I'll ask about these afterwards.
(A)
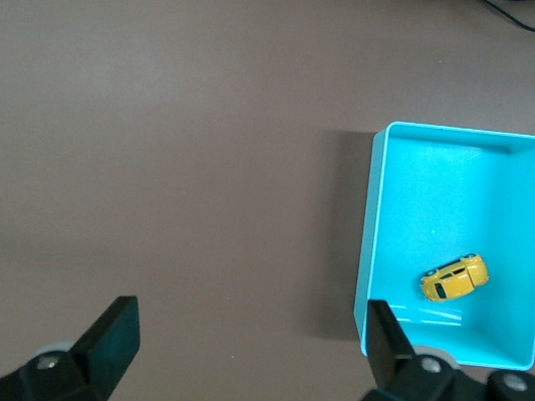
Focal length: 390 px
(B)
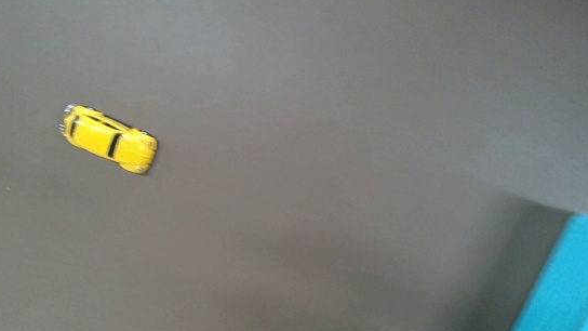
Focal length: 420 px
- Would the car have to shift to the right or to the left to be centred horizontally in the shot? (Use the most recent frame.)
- Right
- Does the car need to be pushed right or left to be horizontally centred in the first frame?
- Left
